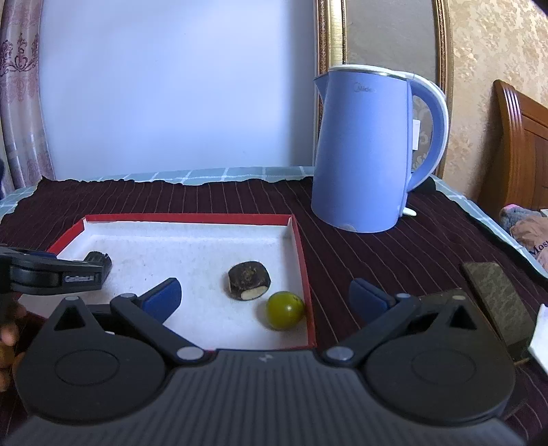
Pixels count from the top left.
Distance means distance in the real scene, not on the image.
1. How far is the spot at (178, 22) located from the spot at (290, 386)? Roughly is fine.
Roughly 0.93 m.
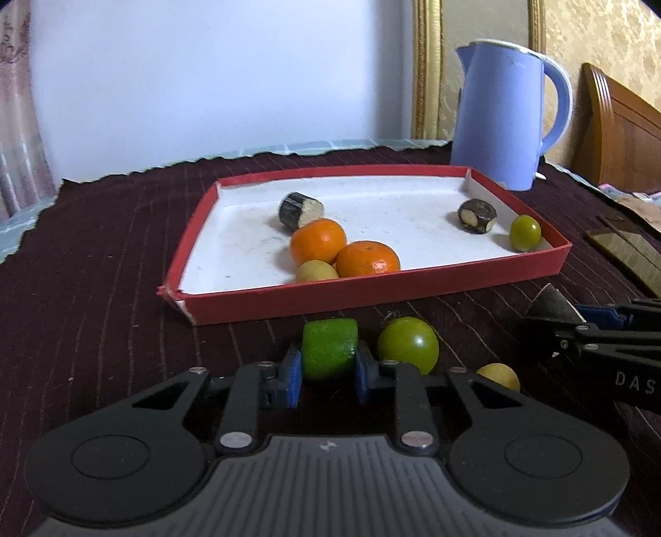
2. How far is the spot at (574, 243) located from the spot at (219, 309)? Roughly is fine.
Roughly 0.37 m.
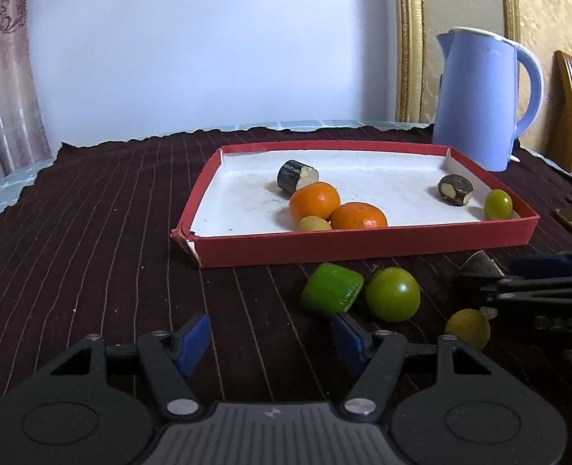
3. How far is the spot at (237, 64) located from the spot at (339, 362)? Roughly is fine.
Roughly 0.85 m.
